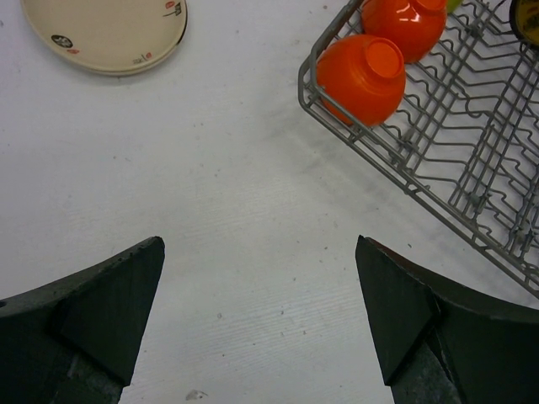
Question: If the beige plate @ column 111, row 37 were shoved to the right across the picture, would it head toward the middle or the edge?
1. the edge 2. the middle
Answer: 2

Question: To make the centring error on the dish rack @ column 457, row 146 worse, should the camera be rotated left or right?
1. left 2. right
Answer: 1

Question: Drag the glossy orange bowl @ column 410, row 23 horizontally toward the nearest side edge of the frame. Which of its sides is at the back, left or right?
1. left 2. right
Answer: 1

